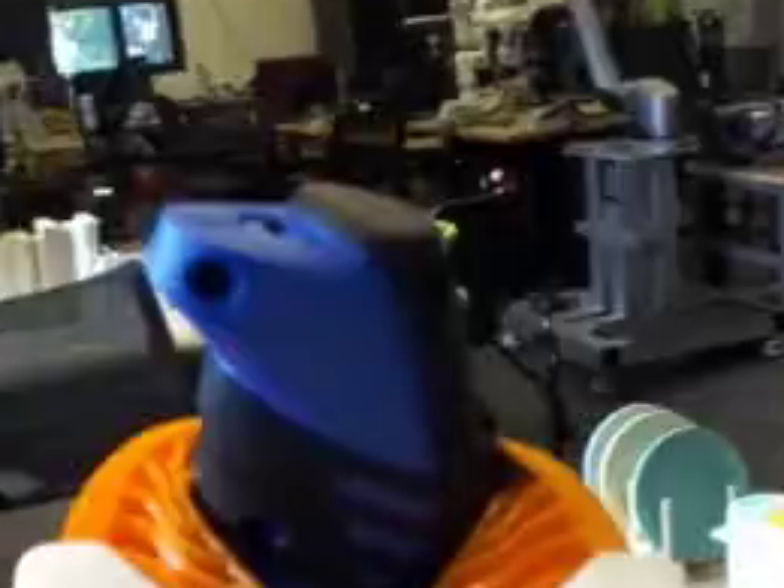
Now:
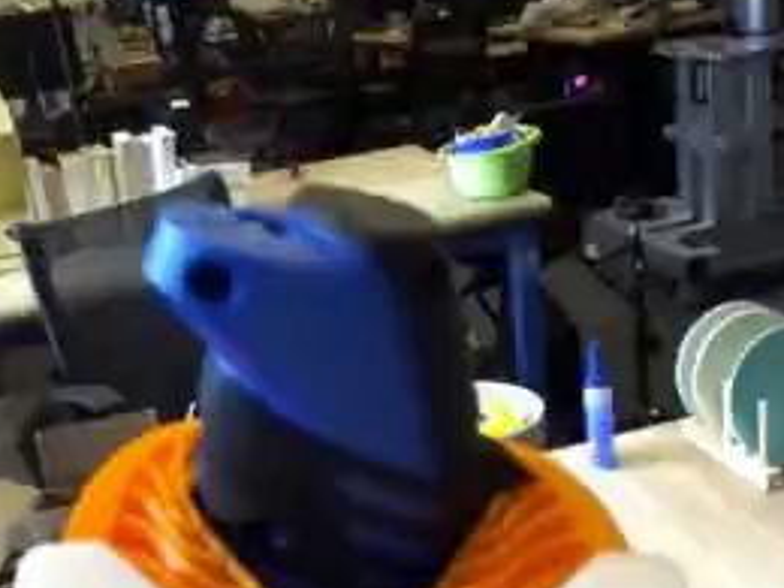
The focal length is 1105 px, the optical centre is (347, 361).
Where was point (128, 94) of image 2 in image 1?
[50, 179]
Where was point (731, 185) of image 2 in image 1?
[640, 279]
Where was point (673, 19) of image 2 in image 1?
[582, 121]
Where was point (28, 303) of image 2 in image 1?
out of view
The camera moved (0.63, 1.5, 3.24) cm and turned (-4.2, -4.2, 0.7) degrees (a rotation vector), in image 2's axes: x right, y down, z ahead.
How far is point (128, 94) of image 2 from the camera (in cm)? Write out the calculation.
In image 1: (50, 179)
Lens distortion: small
Corrected for the turn = (50, 179) rotated by (4.2, 4.2, -0.7) degrees = (129, 102)
Disparity in y = 102 - 94 = 8 px, too small to triangulate
Depth ~ 506.8 cm
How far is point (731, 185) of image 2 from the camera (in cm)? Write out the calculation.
In image 1: (640, 279)
Lens distortion: small
Corrected for the turn = (640, 279) rotated by (4.2, 4.2, -0.7) degrees = (730, 190)
Disparity in y = 190 - 185 = 5 px, too small to triangulate
Depth ~ 442.4 cm
